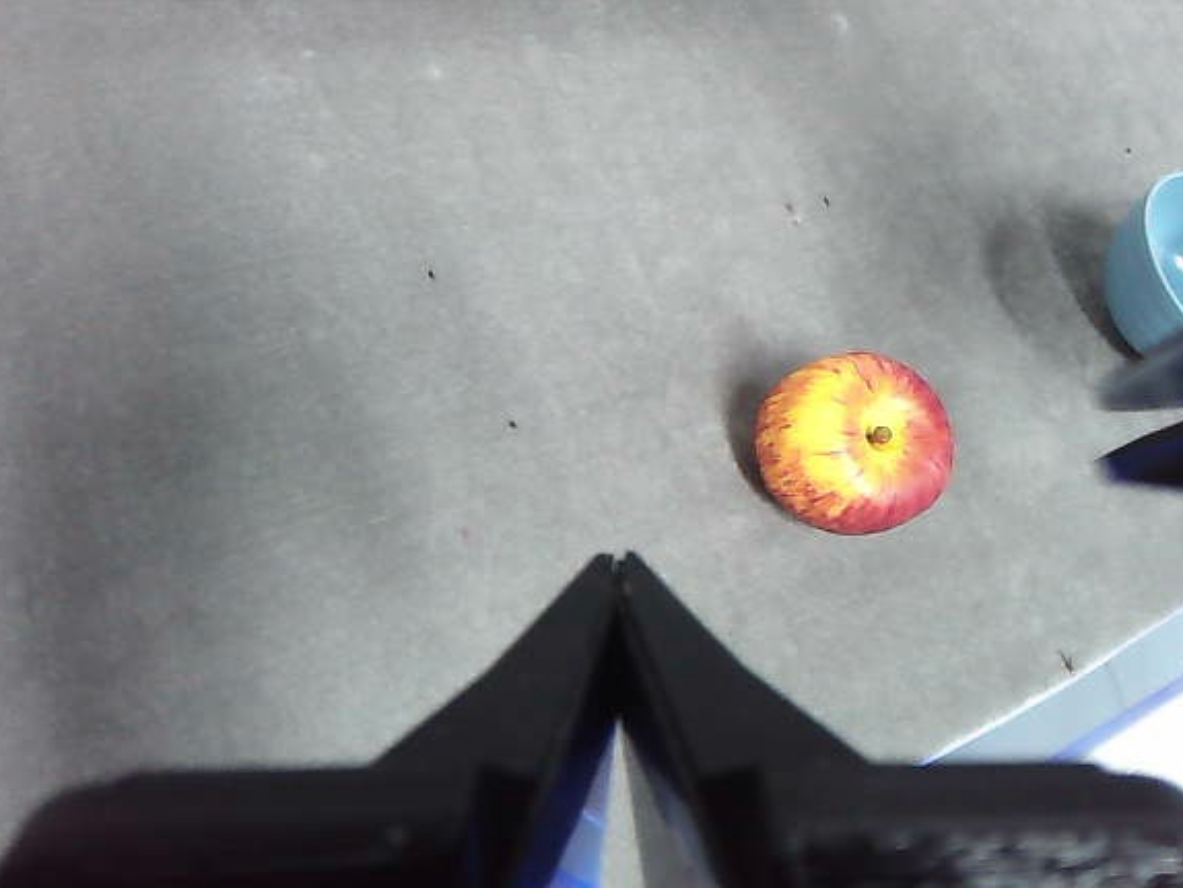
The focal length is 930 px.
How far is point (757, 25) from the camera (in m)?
0.516
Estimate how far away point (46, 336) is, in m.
0.328
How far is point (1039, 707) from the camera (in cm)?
41.2
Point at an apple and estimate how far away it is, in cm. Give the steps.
Location: (854, 433)
Opposite edges: (764, 474), (945, 413)
Span in the image = √((945 - 764)² + (474 - 413)²) = 191 px
Actual span ≈ 7.6 cm
Distance from the camera = focal length · actual span / span in the image = 930 · 7.6 / 191 = 37.0 cm
